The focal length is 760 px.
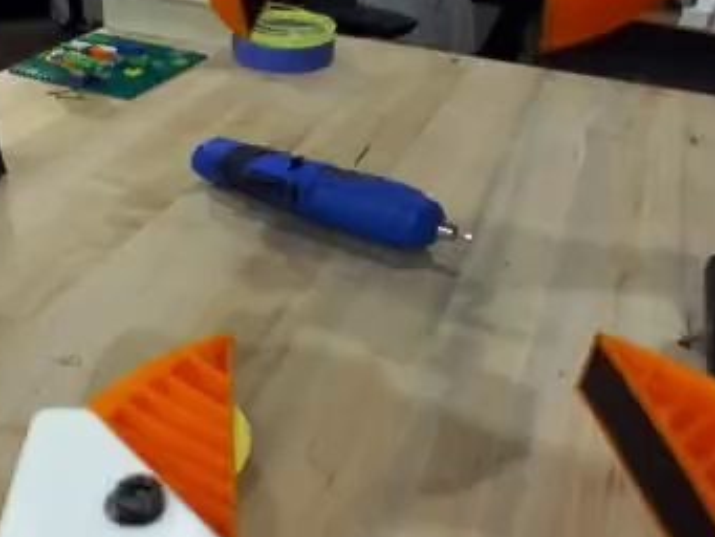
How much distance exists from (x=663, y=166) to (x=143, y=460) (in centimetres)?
68.6

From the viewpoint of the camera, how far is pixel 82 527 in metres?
0.119

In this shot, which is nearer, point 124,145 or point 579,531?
point 579,531

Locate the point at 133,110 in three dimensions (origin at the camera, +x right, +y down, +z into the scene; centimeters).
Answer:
(-22.4, -15.9, 75.2)

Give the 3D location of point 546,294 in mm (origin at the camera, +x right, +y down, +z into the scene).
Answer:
(124, 18, 539)

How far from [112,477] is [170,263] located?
0.402 meters

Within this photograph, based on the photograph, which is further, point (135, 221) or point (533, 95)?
point (533, 95)

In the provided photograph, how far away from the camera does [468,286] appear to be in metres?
0.539

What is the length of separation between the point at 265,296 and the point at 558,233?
243 millimetres

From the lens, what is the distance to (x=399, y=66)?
0.930m

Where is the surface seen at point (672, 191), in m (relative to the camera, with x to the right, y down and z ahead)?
(0.259, -0.062, 0.699)

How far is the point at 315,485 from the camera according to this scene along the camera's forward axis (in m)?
0.369

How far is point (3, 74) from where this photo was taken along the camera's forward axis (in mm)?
802

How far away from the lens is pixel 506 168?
705mm

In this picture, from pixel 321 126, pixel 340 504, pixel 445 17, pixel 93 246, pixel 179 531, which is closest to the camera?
pixel 179 531

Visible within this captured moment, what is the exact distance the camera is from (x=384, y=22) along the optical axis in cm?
136.4

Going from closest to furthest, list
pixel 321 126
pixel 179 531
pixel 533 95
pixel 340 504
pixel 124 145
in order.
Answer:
1. pixel 179 531
2. pixel 340 504
3. pixel 124 145
4. pixel 321 126
5. pixel 533 95

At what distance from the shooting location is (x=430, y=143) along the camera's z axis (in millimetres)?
741

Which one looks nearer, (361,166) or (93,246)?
(93,246)

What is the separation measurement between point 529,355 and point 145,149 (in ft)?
1.260

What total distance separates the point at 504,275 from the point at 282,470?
0.246 metres

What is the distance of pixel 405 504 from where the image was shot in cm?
36.8

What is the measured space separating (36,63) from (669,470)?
83.4cm
